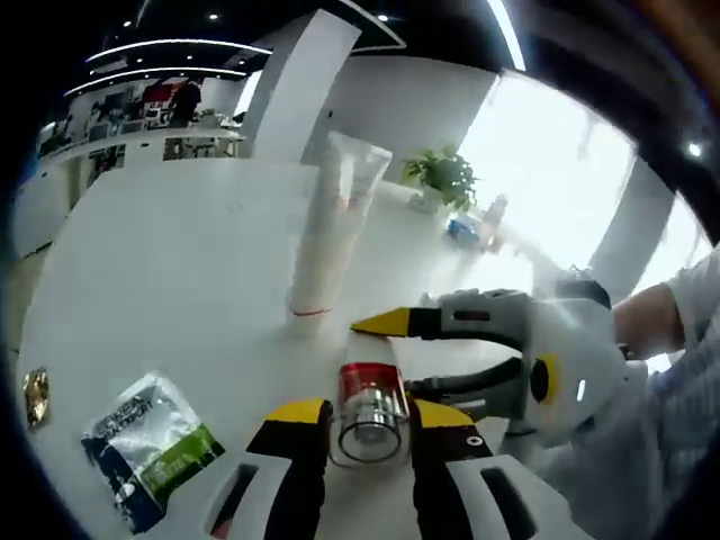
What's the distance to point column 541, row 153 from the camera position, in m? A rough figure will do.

Maybe 1.48 m.

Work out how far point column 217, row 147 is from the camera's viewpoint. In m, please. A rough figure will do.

2.48 m from the camera.

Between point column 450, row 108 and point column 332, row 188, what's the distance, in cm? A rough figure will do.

About 256 cm.

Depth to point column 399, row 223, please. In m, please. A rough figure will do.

Roughly 0.72 m.

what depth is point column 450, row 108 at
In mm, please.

1771 mm, roughly.

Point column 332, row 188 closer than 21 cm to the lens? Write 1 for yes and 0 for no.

1

